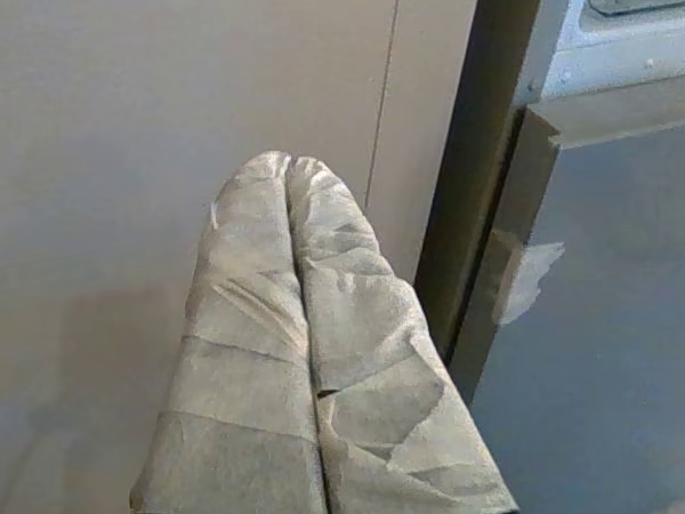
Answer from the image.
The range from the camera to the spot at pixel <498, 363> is 29.6 inches.
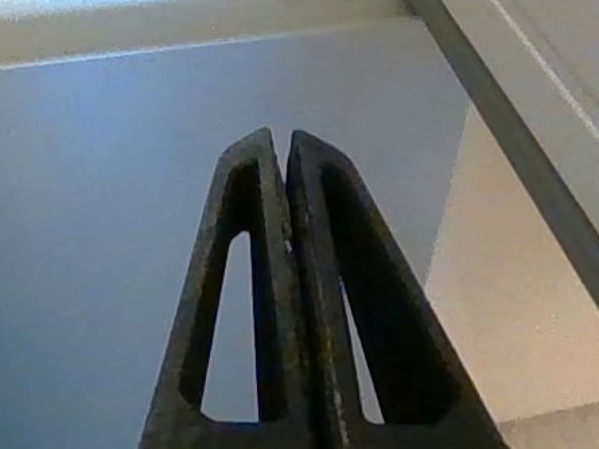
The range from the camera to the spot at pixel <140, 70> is 21.2 inches.
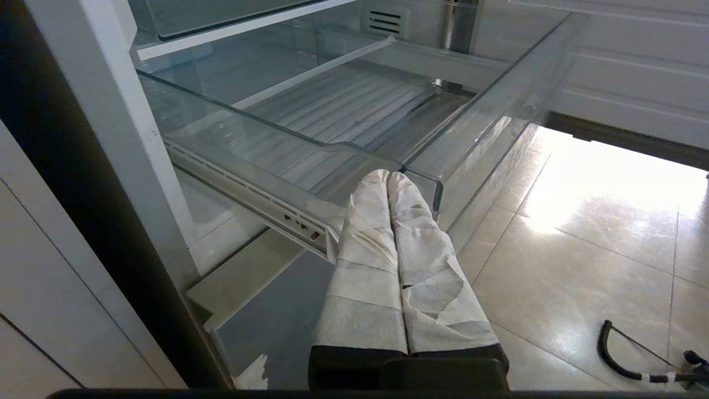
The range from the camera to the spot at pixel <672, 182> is 64.9 inches.
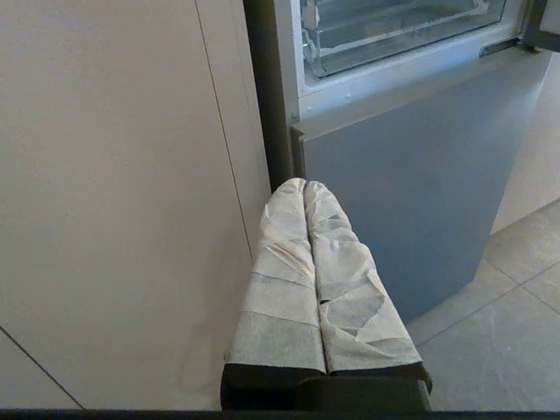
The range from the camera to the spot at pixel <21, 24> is 15.5 inches.
